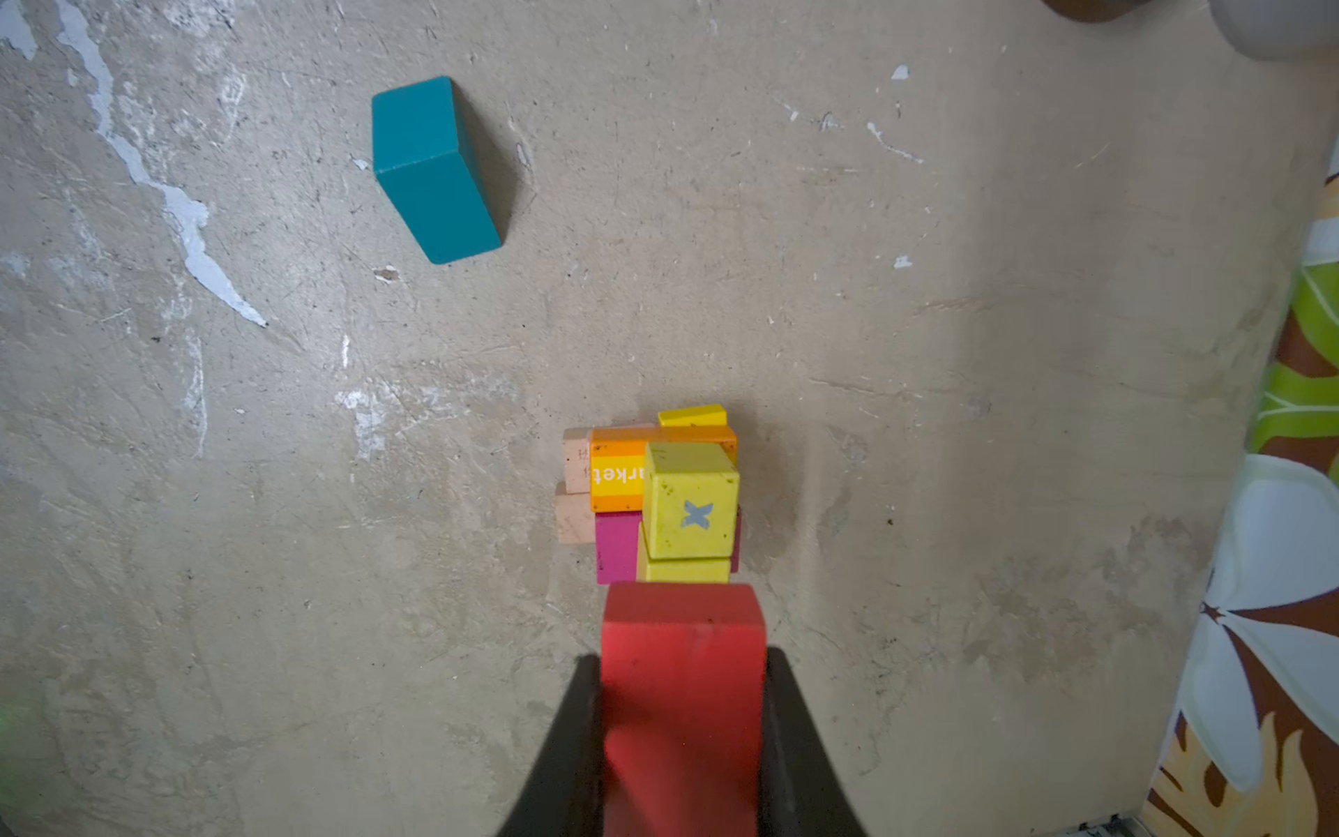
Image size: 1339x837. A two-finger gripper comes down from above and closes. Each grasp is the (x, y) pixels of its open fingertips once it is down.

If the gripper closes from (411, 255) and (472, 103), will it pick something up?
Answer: No

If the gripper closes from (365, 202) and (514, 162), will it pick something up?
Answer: Yes

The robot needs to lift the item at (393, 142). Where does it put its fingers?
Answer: [[368, 188], [506, 155]]

